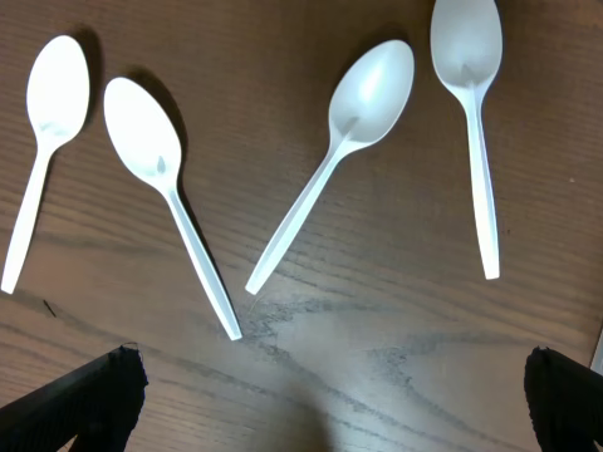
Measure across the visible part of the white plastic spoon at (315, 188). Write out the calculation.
Real span ≈ 16.7 cm
Edges: (253, 292), (403, 43)
Apparent span = √((403 − 253)² + (292 − 43)²) = 291 px
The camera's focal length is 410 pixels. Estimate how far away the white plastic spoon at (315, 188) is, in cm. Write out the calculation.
Distance from the camera = focal length × real span ÷ apparent span = 410 × 16.7 ÷ 291 = 23.5 cm
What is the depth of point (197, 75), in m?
0.24
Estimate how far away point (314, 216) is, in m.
0.24
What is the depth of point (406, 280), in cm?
24.8
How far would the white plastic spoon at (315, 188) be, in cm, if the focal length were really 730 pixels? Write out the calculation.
Distance from the camera = focal length × real span ÷ apparent span = 730 × 16.7 ÷ 291 = 41.9 cm
